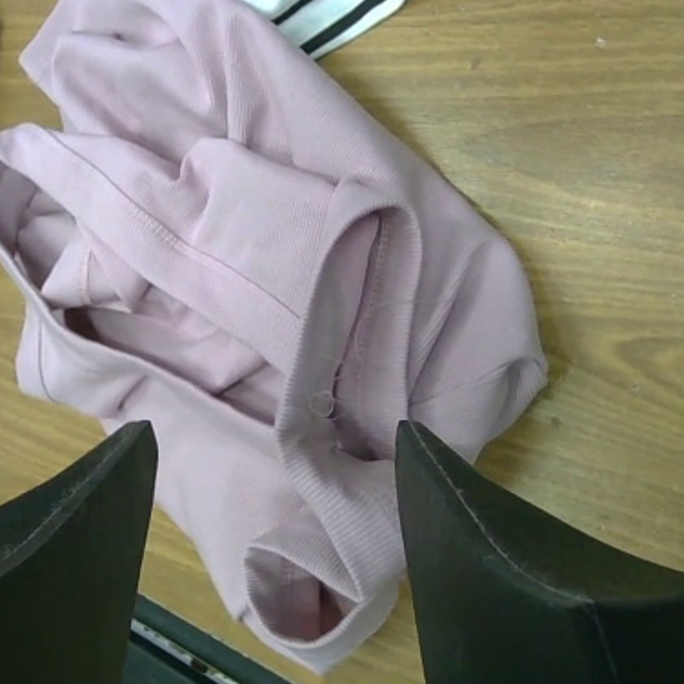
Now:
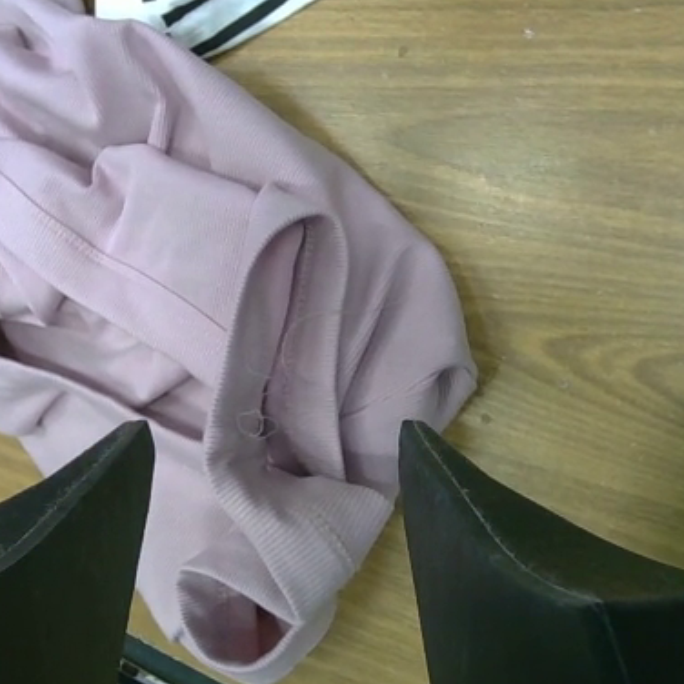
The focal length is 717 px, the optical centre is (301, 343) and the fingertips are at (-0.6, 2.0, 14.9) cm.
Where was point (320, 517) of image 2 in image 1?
[385, 497]
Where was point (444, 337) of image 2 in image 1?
[516, 331]
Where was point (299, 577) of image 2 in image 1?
[363, 553]
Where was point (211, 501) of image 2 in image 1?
[281, 481]
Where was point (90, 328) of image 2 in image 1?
[171, 316]
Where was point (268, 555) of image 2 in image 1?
[333, 531]
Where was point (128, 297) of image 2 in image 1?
[209, 286]
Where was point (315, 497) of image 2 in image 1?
[381, 477]
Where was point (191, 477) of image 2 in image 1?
[262, 461]
